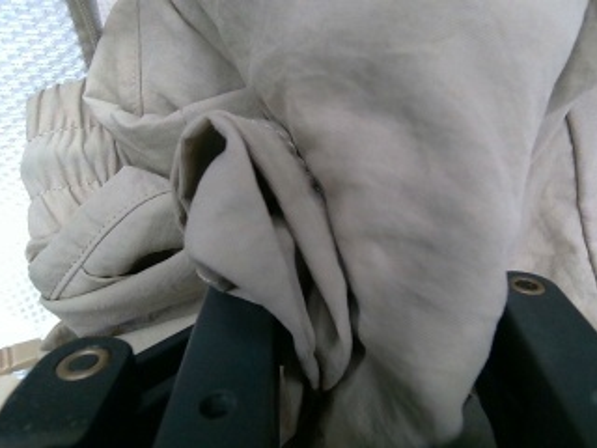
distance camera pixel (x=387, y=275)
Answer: I'd say 0.065 m.
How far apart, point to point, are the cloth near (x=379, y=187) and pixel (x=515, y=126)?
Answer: That's roughly 0.025 m.
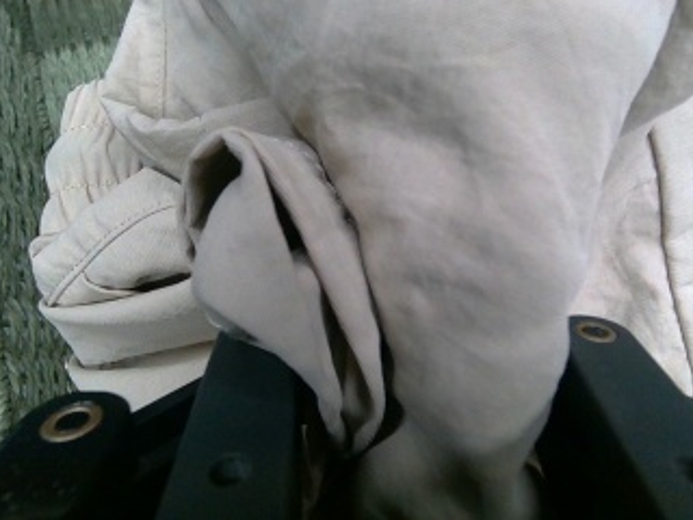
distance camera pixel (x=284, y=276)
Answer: I'd say 0.071 m.
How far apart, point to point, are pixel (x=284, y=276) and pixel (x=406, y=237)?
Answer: That's roughly 0.019 m.
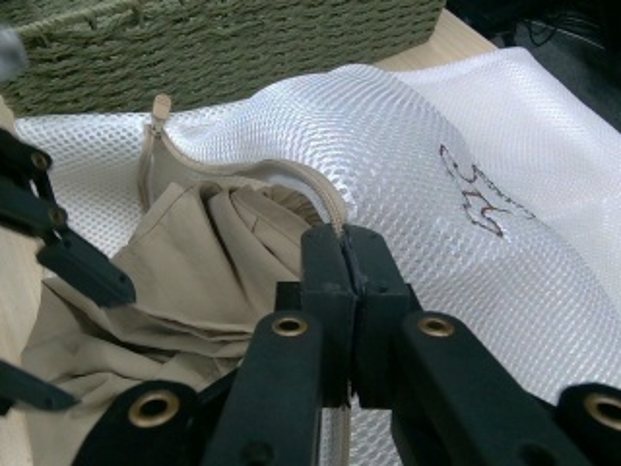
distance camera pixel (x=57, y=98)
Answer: I'd say 0.244 m.
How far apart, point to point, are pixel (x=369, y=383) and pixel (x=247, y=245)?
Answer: That's roughly 0.114 m.
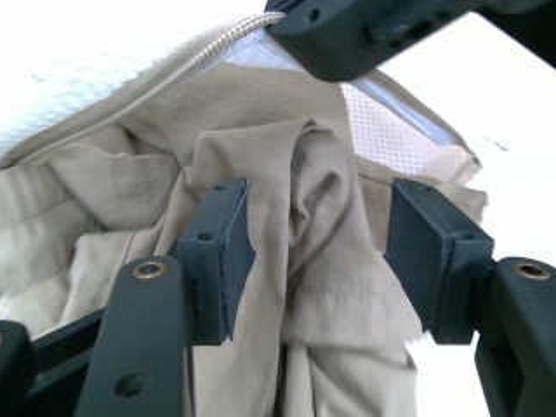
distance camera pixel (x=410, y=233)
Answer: I'd say 0.086 m.
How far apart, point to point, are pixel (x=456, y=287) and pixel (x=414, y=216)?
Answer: That's roughly 0.019 m.
